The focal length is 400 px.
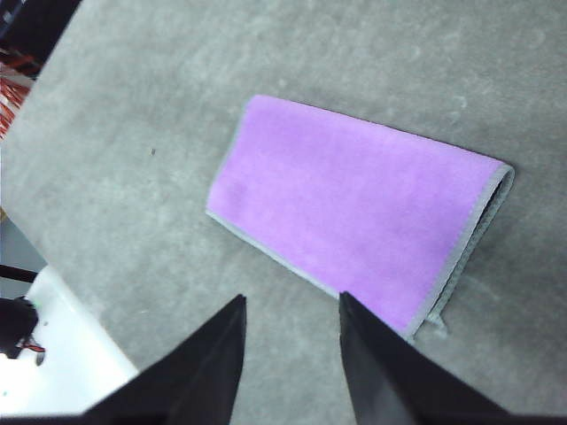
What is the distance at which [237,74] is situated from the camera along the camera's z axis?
1.433 ft

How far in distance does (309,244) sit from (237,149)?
124mm

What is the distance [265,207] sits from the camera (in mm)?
340

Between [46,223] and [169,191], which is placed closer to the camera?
[169,191]

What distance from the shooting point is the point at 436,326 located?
0.246m

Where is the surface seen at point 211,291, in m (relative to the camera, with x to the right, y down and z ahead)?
(-0.070, 0.071, 0.352)

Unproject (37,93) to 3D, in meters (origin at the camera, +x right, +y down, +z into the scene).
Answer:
(-0.466, -0.217, 0.739)

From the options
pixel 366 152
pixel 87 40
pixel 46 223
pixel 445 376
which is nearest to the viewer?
pixel 445 376

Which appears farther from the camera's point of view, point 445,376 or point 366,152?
point 366,152

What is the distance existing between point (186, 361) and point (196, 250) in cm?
30.3

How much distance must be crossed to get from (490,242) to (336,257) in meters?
0.101

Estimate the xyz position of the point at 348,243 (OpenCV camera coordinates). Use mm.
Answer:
(42, 24, 290)

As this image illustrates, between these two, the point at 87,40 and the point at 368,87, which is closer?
the point at 368,87

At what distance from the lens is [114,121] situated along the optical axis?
54.8cm

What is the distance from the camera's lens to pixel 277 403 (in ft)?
0.931

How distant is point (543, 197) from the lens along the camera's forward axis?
0.238 m

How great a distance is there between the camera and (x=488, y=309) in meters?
0.234

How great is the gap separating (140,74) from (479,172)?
476 millimetres

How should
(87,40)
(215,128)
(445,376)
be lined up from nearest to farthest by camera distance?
1. (445,376)
2. (215,128)
3. (87,40)

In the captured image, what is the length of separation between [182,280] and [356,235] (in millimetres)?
180

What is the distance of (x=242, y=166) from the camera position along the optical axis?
14.41 inches

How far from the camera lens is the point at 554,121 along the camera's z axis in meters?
0.249

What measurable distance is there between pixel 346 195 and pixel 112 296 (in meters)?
0.279
